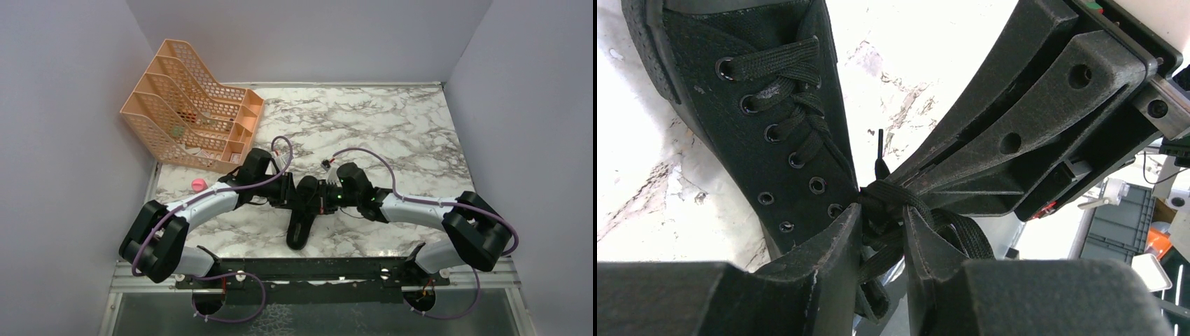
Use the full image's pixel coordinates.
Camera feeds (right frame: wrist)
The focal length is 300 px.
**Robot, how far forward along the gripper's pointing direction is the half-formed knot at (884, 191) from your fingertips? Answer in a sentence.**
Counting only the direction the gripper points, the half-formed knot at (884, 191) is ahead of the jaw tips by 7 millimetres.

